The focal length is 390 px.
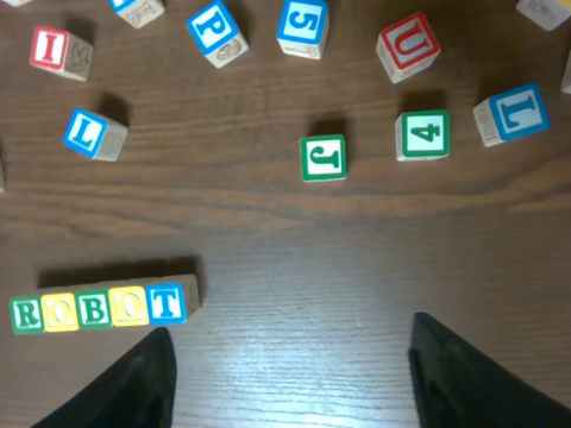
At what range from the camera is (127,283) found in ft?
1.022

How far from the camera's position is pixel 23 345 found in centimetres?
34.3

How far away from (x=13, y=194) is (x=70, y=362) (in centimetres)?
15.7

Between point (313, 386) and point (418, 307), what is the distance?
0.338 ft

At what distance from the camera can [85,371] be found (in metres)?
0.335

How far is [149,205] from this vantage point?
317 mm

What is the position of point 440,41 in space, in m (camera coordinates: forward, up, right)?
(0.276, 0.124, 0.111)

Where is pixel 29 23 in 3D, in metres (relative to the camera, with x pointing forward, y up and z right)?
(0.323, 0.163, -0.219)

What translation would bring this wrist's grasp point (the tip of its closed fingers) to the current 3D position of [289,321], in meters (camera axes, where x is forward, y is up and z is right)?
(0.210, -0.050, 0.005)

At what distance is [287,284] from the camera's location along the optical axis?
0.303 metres

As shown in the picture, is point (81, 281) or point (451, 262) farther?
point (81, 281)

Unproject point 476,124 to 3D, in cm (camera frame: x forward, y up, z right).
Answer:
(27.5, 6.4, 13.6)

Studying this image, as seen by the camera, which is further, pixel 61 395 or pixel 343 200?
pixel 61 395

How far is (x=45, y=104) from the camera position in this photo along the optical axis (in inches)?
12.80

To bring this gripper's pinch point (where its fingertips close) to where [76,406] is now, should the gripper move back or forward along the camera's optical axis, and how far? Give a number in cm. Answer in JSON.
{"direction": "back", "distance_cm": 3.4}

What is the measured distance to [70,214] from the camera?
0.328 metres

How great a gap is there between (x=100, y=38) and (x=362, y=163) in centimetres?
23.7

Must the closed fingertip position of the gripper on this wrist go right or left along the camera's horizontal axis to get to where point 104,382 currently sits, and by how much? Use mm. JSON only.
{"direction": "left", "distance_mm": 31}

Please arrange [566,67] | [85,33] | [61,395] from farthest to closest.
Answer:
[61,395] → [85,33] → [566,67]

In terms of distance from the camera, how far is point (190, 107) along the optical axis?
1.004 ft

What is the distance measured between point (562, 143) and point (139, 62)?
0.322 m

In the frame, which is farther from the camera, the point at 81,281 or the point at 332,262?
the point at 81,281

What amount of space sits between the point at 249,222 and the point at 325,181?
6.8 cm

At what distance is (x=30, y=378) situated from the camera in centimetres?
34.4

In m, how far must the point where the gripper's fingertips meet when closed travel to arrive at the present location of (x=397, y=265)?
0.213

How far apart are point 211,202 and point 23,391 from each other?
0.251 m

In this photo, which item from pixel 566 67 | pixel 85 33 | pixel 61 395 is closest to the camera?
pixel 566 67
